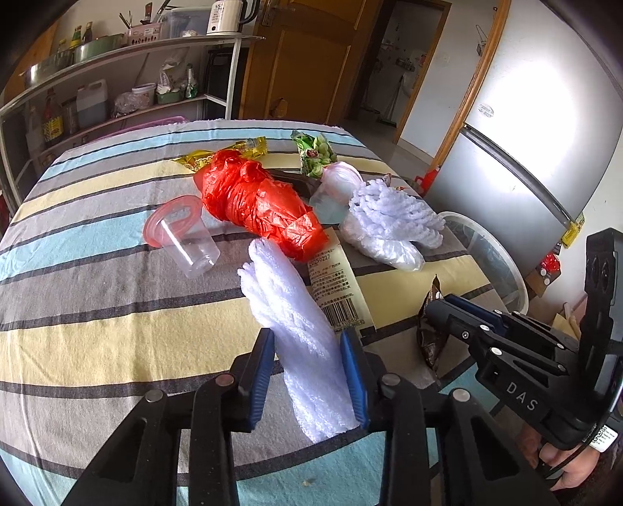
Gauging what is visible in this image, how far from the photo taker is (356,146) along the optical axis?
0.375 m

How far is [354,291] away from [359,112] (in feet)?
10.483

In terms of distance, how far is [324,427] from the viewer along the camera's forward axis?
9.8cm

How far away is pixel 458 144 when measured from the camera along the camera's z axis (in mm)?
579

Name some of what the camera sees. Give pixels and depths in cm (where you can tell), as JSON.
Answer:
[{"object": "clear plastic cup", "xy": [190, 249]}, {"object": "long white foam net sleeve", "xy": [287, 307]}, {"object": "fridge", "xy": [526, 148]}, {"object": "red plastic bag", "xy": [256, 198], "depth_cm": 14.9}]

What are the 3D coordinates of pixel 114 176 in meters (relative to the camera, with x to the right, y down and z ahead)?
(-0.233, -0.114, 0.197)

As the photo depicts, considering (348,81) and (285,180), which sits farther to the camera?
(348,81)

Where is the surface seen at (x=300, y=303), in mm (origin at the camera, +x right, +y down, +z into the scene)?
(-5, 16, 119)

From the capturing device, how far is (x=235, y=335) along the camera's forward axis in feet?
0.429

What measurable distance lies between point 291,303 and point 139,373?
97 mm

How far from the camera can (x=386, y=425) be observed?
0.204ft

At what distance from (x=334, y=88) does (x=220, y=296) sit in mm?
1577

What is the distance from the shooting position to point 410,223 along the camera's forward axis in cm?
17.0

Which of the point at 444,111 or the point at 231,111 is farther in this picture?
the point at 444,111

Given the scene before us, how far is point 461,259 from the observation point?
0.765 ft

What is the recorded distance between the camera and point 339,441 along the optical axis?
0.103 meters

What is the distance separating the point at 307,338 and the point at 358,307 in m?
0.043

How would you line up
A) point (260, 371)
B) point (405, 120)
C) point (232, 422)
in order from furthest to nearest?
point (405, 120)
point (260, 371)
point (232, 422)
